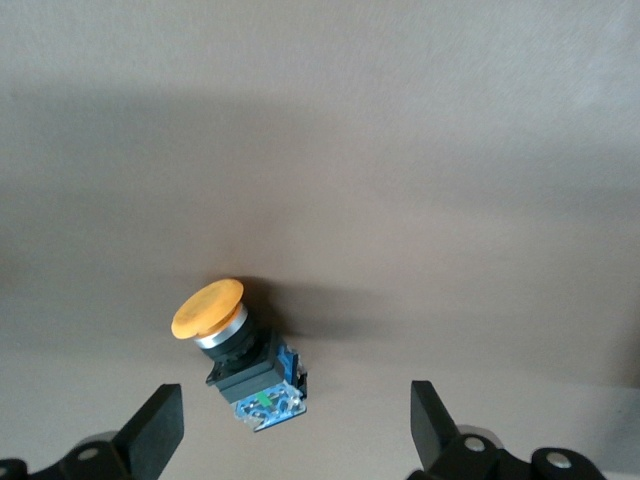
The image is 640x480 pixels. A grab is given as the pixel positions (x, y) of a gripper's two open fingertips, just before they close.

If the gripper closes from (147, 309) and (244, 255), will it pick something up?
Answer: No

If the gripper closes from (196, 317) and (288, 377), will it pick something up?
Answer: No

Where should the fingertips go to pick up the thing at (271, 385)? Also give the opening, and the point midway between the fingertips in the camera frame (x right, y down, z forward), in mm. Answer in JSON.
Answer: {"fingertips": [[198, 370], [293, 325]], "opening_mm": 62, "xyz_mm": [-43, 57, 211]}

